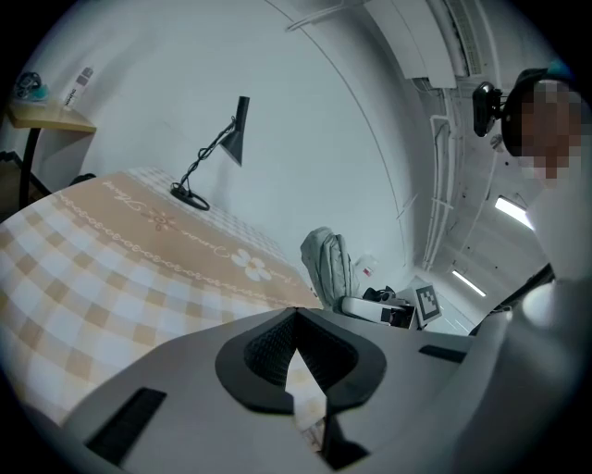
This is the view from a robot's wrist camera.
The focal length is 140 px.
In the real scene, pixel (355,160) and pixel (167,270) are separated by 1380 millimetres, point to point.
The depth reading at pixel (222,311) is 258 millimetres.
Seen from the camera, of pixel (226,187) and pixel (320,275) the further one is pixel (226,187).
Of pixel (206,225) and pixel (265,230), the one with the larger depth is pixel (265,230).
